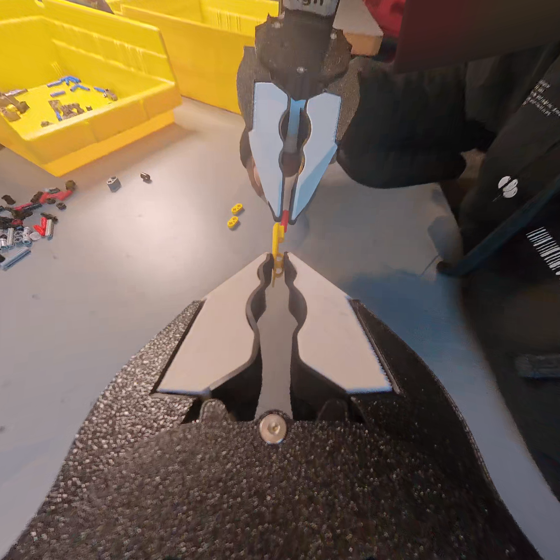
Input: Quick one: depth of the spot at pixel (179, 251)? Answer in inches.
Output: Its depth is about 9.2 inches.
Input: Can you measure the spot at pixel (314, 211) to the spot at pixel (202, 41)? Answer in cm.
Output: roughly 30.2 centimetres
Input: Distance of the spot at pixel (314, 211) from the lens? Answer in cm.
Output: Roughly 27.6 centimetres.
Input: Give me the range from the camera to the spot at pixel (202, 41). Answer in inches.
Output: About 13.1 inches from the camera.
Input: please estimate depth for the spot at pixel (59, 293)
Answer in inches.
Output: Its depth is about 7.9 inches.
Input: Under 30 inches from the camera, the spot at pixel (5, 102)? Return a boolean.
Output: true
